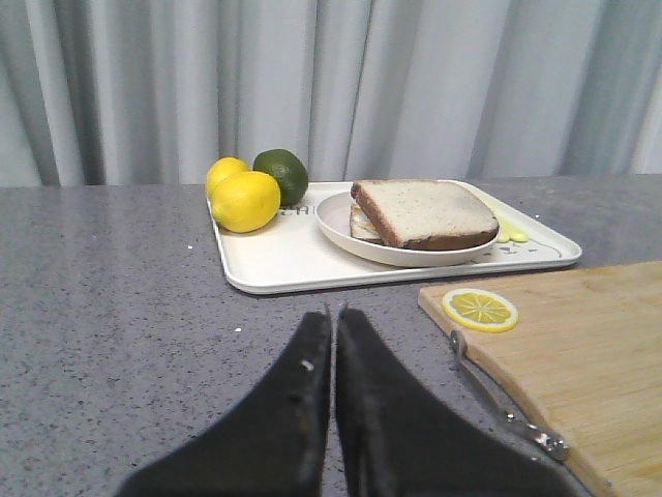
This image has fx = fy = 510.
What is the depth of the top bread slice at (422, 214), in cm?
55.0
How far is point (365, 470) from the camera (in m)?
0.07
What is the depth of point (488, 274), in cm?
50.1
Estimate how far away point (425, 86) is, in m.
0.80
